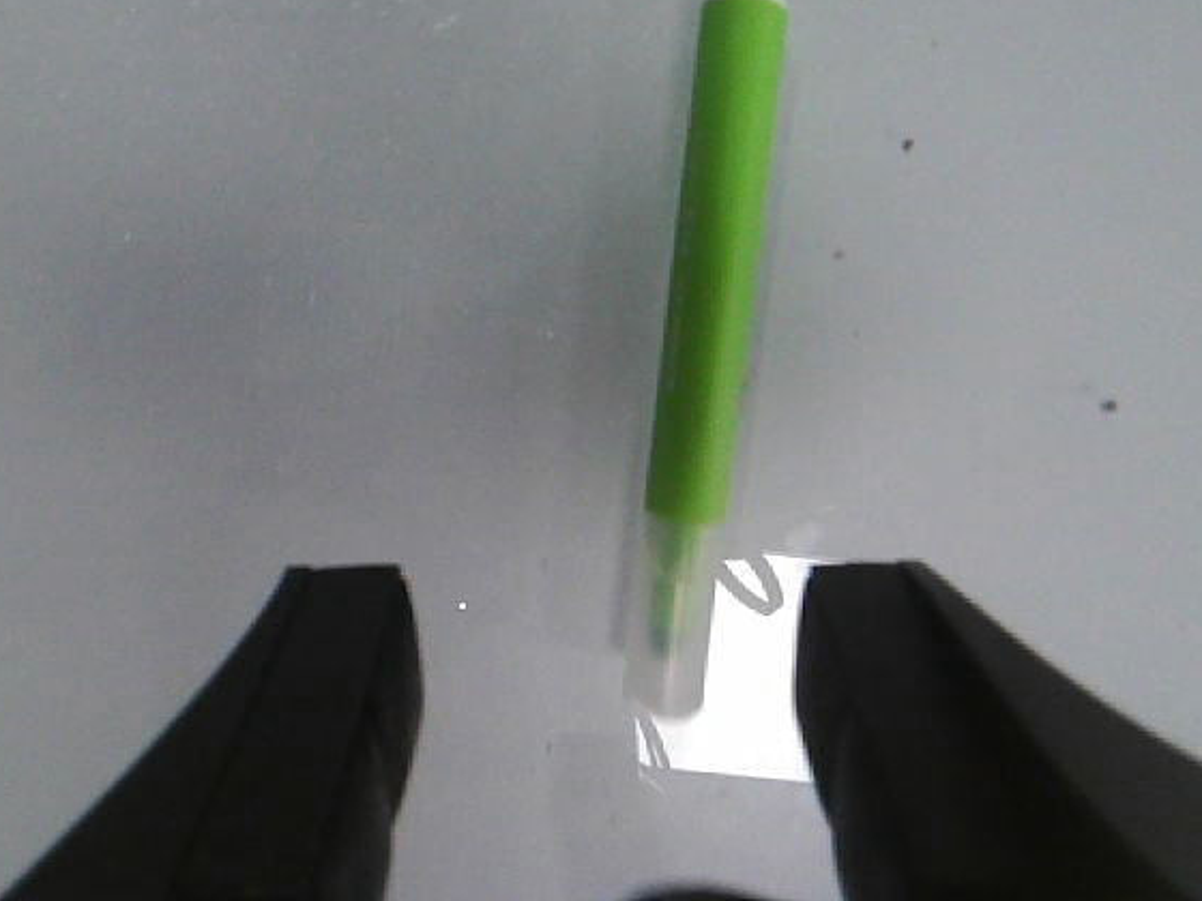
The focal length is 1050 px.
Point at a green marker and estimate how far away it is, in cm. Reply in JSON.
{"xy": [720, 237], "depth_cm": 19.9}
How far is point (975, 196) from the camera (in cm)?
20.6
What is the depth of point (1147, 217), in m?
0.206
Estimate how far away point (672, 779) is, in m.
0.211
